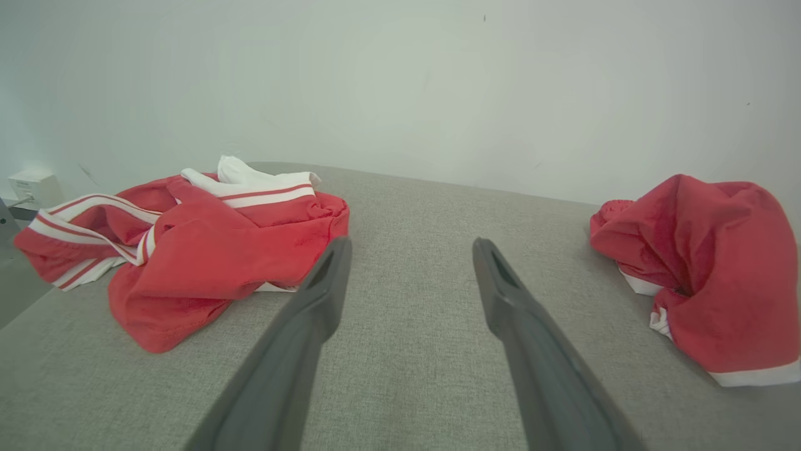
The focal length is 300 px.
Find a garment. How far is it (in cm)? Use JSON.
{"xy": [714, 269], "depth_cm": 21.6}
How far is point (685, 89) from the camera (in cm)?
54.7
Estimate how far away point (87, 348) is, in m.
0.199
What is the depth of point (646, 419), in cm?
19.8
